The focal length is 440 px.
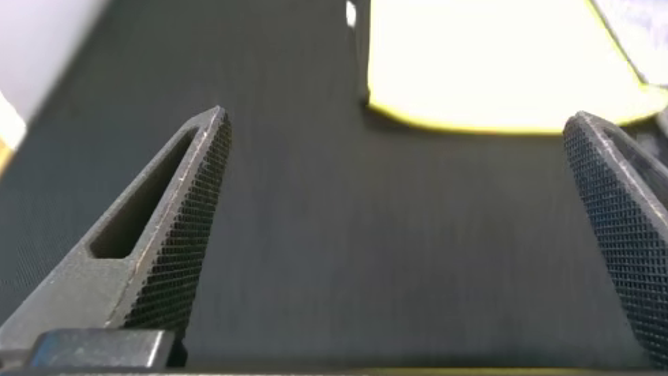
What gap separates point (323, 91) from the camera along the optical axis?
457mm

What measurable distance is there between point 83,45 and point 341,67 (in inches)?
11.66

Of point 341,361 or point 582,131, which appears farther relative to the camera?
point 341,361

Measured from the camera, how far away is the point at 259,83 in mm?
465

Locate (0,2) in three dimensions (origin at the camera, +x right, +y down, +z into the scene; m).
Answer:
(-0.309, -0.173, 0.417)

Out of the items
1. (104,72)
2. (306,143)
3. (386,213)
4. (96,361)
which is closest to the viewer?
(96,361)

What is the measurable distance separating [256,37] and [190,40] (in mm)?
77

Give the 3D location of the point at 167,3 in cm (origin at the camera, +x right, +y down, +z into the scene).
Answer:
(-21.4, -23.8, 56.7)

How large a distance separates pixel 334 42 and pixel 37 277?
0.366 m

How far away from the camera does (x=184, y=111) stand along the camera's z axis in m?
0.439

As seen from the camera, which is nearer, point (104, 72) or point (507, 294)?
point (507, 294)

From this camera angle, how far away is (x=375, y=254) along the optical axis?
0.336 metres

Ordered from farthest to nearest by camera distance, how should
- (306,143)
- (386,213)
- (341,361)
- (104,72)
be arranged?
(104,72), (306,143), (386,213), (341,361)

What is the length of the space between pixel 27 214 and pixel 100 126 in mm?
105

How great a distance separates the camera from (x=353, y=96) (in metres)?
0.452

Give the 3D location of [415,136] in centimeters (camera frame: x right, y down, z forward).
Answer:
(7.7, -4.9, 41.4)

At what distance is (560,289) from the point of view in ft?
1.035

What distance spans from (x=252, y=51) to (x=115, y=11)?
0.658 feet

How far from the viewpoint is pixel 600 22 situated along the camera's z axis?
513mm

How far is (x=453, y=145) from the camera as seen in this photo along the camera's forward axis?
15.97 inches

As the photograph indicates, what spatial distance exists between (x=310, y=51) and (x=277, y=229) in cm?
24.2

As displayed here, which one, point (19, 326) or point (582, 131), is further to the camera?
point (582, 131)

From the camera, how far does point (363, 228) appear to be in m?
0.351
